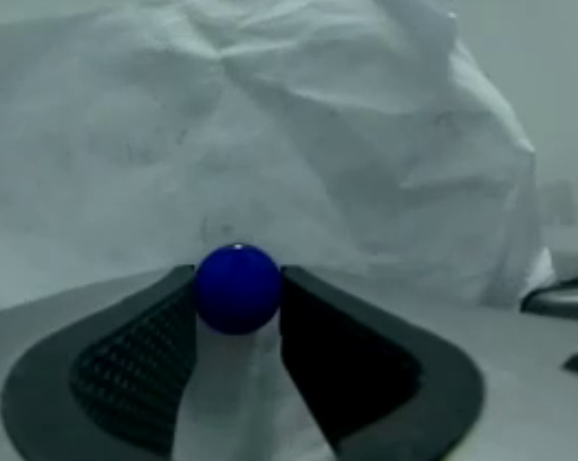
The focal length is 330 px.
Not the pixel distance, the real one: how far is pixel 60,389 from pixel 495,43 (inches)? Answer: The distance is about 9.5 inches.
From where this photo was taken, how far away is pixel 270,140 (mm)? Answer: It's 119 millimetres away.
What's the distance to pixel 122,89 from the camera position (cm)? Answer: 9.8 centimetres, roughly.
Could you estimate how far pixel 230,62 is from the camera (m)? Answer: Looks like 0.111 metres.
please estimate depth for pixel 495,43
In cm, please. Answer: About 16.7 centimetres from the camera.
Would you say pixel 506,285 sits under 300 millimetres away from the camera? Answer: yes
